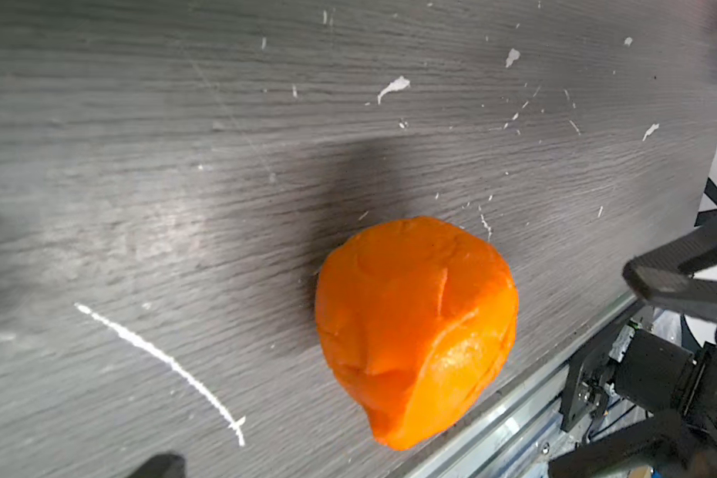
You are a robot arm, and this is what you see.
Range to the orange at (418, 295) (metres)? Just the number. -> 0.141
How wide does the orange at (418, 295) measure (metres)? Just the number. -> 0.059
